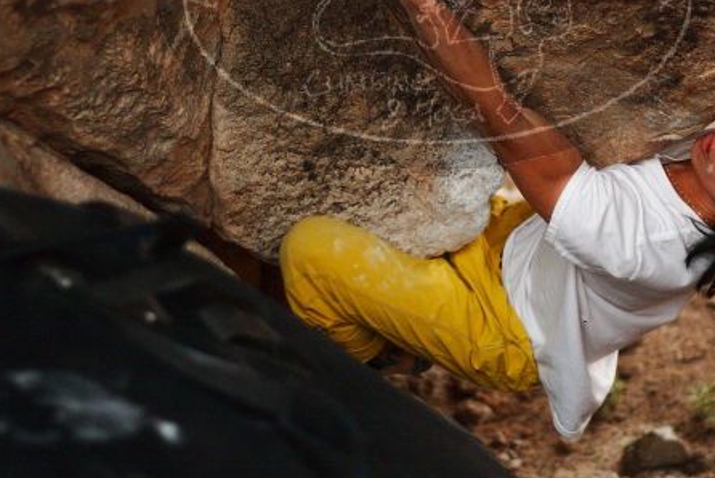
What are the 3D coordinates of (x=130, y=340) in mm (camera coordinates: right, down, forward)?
(-213, 95, 1351)

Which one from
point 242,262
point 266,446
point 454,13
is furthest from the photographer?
point 242,262

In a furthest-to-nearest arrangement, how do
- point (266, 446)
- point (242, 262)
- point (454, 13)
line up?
point (242, 262) > point (454, 13) > point (266, 446)

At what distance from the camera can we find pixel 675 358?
11.1 ft

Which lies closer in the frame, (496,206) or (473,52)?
(473,52)

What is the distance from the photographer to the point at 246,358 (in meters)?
1.47

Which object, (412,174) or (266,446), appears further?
(412,174)

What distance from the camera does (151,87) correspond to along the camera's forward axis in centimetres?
203

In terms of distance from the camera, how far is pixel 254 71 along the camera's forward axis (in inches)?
83.8

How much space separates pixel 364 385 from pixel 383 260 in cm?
55

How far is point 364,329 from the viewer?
92.1 inches

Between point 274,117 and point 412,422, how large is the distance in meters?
0.68

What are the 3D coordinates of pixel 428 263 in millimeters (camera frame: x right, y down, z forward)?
(115, 40, 2270)

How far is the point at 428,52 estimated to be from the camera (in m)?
2.08

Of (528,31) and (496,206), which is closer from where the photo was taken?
(528,31)

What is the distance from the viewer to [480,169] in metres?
2.26

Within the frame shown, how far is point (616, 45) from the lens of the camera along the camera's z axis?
2077 mm

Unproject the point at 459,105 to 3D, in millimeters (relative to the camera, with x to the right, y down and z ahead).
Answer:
(157, -207, 2170)

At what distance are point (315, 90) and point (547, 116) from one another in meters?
0.36

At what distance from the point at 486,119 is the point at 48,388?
99 centimetres

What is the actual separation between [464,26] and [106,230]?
2.45ft

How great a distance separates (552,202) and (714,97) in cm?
32

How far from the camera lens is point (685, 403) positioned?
323 cm
